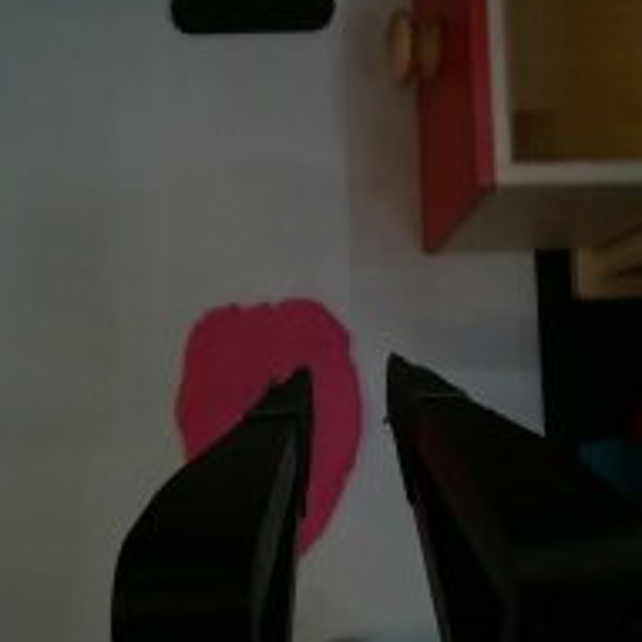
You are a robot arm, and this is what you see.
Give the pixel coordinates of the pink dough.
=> column 233, row 378
